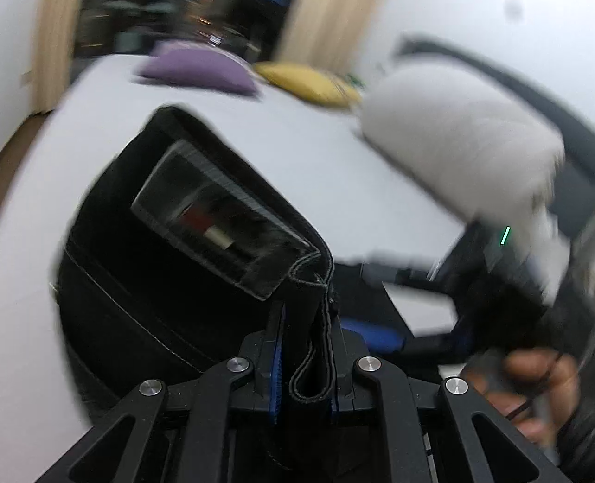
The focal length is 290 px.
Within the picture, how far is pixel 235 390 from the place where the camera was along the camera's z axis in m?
0.074

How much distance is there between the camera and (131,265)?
0.502 feet

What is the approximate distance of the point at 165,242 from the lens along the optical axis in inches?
5.94

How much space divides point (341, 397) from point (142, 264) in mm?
136

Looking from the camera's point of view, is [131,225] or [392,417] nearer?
[392,417]

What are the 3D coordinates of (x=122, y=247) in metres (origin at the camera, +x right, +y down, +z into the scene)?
(-0.106, 0.004, 0.151)

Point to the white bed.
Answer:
(321,155)

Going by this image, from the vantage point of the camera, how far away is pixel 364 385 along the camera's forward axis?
7.4 centimetres

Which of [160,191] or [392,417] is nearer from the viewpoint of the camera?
[392,417]

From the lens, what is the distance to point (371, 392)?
7.2 cm

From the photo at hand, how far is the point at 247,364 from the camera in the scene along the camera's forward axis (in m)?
0.079

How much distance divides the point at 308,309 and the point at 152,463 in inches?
3.03

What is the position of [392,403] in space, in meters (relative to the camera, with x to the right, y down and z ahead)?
(0.024, 0.041, 0.062)

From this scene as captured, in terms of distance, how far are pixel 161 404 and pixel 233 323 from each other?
9.3 cm

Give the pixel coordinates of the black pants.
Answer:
(182,270)

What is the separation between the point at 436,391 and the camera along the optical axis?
70 mm

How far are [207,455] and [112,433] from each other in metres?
0.027

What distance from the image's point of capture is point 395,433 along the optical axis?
5.2 centimetres

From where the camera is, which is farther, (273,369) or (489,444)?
(273,369)
